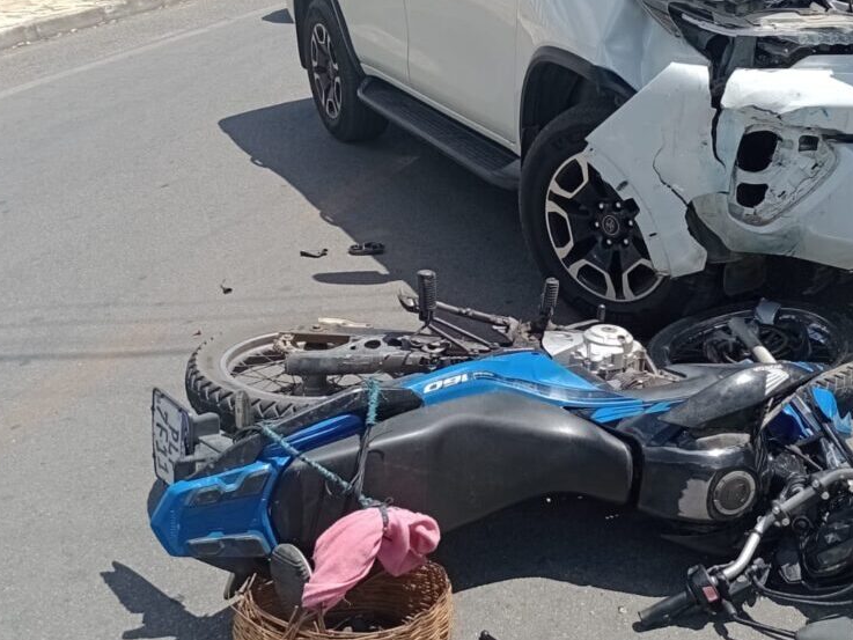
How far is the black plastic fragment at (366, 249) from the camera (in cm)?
647.7
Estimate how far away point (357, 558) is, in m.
3.314
